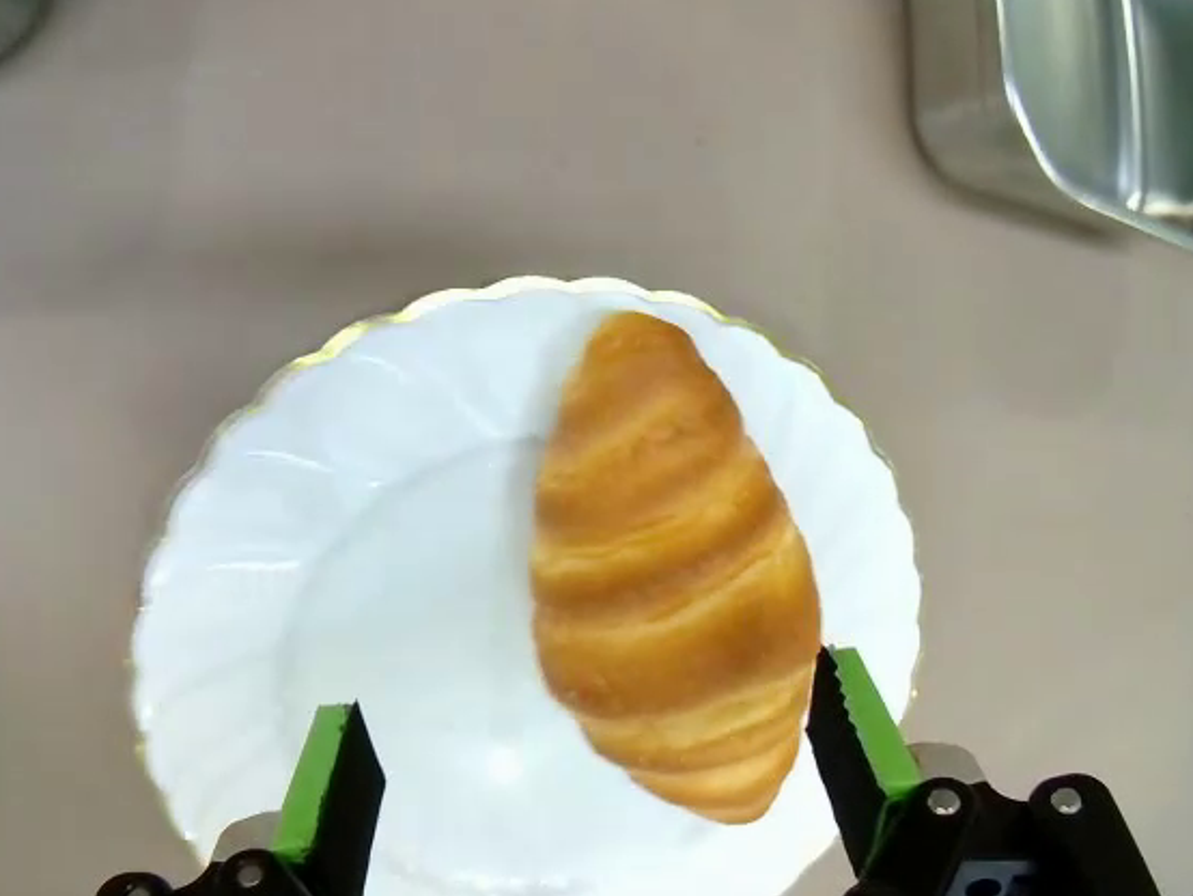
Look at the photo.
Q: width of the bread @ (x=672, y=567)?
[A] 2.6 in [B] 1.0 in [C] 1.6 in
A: A
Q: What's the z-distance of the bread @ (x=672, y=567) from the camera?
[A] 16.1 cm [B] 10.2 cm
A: A
